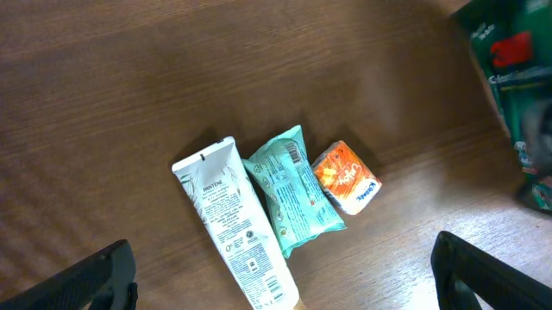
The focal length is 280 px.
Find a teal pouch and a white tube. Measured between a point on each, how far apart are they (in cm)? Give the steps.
Teal pouch: pixel (304, 214), depth ≈ 27.8 cm
White tube: pixel (210, 172), depth ≈ 28.3 cm
Offset in the image plane ≈ 10.3 cm
Depth offset = 28.3 - 27.8 = 0.5 cm
Total distance = sqrt(offset in the image plane^2 + depth offset^2) = sqrt(10.3^2 + 0.5^2) = 10.3 cm
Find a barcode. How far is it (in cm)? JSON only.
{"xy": [291, 147], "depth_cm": 27.9}
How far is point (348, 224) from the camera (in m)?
0.344
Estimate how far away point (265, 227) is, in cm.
28.6
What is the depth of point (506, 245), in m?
0.381
